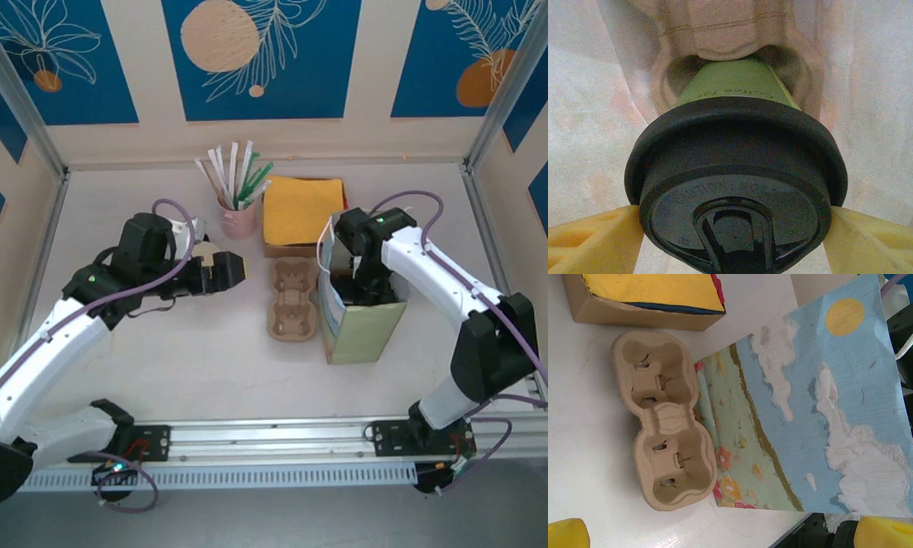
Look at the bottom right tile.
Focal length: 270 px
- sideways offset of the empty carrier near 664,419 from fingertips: left 2.5 inches
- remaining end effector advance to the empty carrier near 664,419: 8.6 inches
